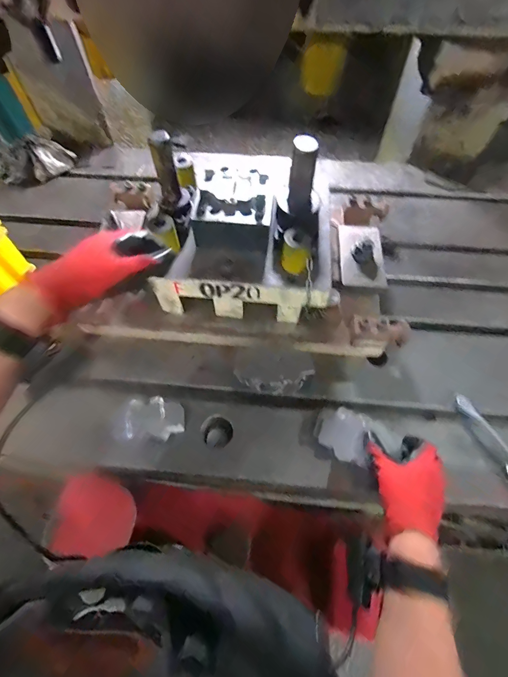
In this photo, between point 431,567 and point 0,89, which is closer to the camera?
point 431,567

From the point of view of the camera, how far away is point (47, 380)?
0.551 m

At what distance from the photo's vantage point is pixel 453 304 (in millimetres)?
692

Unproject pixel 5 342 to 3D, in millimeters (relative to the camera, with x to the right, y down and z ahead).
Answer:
(-254, 4, 337)

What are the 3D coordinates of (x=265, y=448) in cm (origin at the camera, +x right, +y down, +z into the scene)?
(1.9, 17.8, 53.2)

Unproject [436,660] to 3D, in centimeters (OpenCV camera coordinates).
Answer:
(17.4, 30.6, 31.4)

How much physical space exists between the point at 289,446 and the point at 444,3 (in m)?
0.512

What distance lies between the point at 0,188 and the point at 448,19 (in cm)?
103.9

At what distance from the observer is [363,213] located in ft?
2.435

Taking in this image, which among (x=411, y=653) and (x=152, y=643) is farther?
(x=411, y=653)

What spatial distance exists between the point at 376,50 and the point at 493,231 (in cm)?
114.2

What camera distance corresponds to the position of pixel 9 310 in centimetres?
32.5

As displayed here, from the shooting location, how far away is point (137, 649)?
20.1cm

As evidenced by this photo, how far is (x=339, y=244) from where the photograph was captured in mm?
670

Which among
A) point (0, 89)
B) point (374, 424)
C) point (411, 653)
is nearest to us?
point (411, 653)

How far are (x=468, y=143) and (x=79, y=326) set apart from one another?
1069mm

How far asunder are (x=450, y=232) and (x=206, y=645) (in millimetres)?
966

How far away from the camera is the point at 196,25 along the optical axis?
3.292 feet

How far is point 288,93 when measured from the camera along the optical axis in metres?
1.571

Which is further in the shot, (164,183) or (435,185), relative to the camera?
(435,185)

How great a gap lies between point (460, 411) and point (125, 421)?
0.540 meters

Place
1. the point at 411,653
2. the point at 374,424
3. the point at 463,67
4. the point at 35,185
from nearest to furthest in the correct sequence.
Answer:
1. the point at 463,67
2. the point at 411,653
3. the point at 374,424
4. the point at 35,185

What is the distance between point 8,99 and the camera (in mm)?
1304
